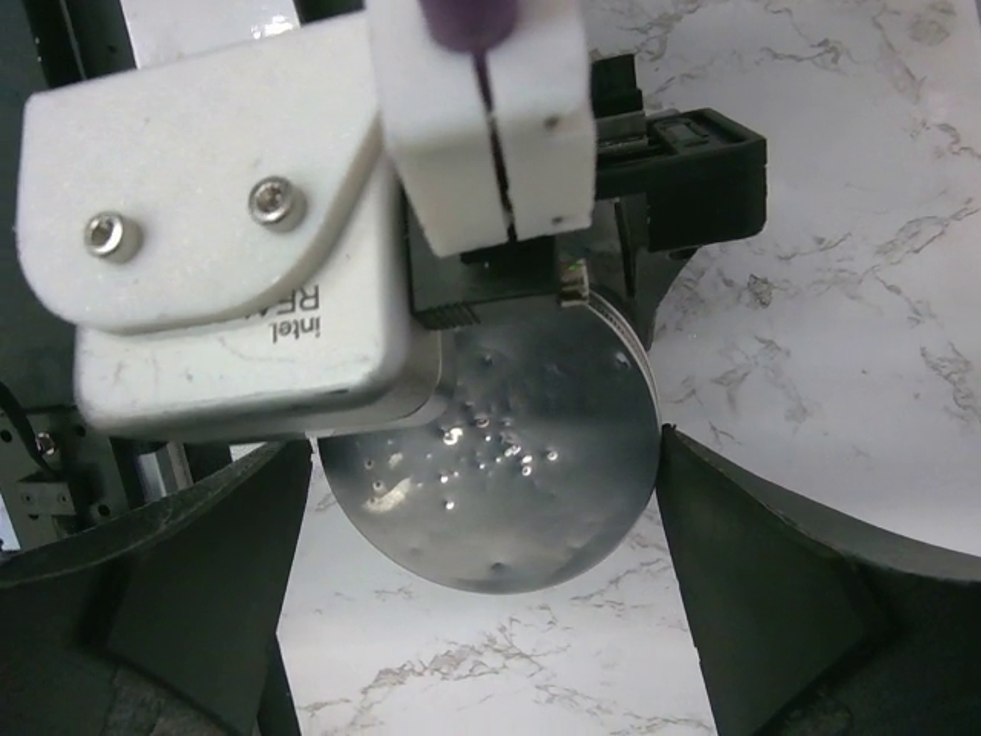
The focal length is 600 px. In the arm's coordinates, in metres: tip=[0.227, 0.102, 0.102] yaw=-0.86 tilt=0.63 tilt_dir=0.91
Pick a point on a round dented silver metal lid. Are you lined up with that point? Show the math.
Round dented silver metal lid: pixel (506, 497)
Where the gripper would land if lowered straight down: (480, 453)
Error right in the picture: about 0.007 m
Error up in the picture: about -0.009 m
Picture right, in the arm's axes = (cos(yaw), sin(yaw)) = (cos(-0.86), sin(-0.86)) = (0.652, -0.758)
Picture up, in the arm's axes = (-sin(yaw), cos(yaw)) = (0.758, 0.652)
Move = error right * picture right + error up * picture up = 0.007 * (0.652, -0.758) + (-0.009) * (0.758, 0.652) = (-0.002, -0.011) m
New position = tip + move = (0.227, 0.102) + (-0.002, -0.011) = (0.225, 0.091) m
Length of the move = sqrt((-0.002)^2 + (-0.011)^2) = 0.011 m
Lined up (within 0.02 m)? 0.011 < 0.02, so yes
